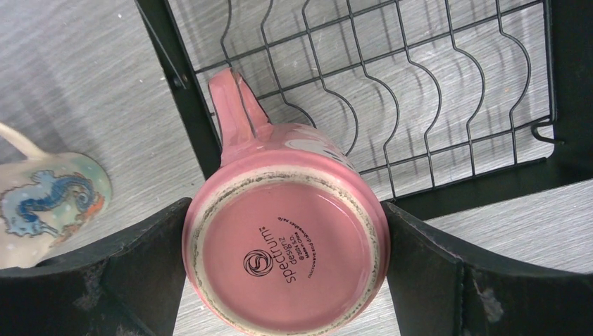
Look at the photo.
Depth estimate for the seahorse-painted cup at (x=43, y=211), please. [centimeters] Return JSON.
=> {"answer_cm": 23.3}
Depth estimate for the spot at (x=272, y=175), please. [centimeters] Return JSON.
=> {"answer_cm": 11.0}
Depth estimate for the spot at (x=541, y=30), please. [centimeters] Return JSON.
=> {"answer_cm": 25.0}
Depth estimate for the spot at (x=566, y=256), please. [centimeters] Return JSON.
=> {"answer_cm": 30.9}
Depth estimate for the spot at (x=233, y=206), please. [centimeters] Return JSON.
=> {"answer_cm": 11.3}
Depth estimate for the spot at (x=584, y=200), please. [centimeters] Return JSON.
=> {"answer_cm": 29.2}
